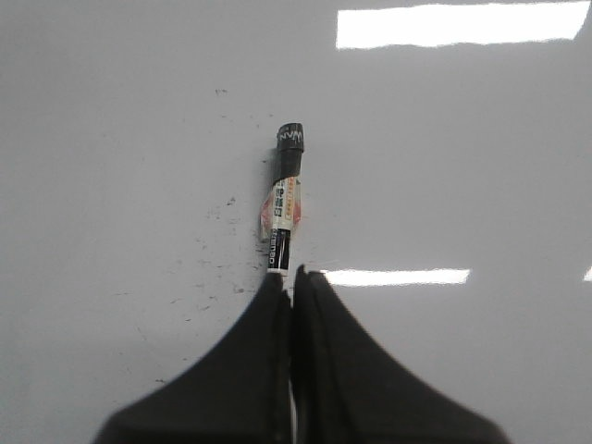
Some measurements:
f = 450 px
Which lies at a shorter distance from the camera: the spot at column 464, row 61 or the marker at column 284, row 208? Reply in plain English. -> In the depth comparison of the spot at column 464, row 61 and the marker at column 284, row 208, the closer one is the marker at column 284, row 208.
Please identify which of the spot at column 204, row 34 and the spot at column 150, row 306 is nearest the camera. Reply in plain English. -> Of the spot at column 204, row 34 and the spot at column 150, row 306, the camera is closer to the spot at column 150, row 306.
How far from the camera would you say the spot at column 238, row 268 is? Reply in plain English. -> The range from the camera to the spot at column 238, row 268 is 13.2in.
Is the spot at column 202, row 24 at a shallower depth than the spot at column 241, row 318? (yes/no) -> No.
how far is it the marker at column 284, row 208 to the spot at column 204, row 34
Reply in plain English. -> The vector from the marker at column 284, row 208 to the spot at column 204, row 34 has a length of 6.7in.
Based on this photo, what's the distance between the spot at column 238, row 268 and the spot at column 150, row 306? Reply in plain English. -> A straight line from the spot at column 238, row 268 to the spot at column 150, row 306 would be 2.7in long.
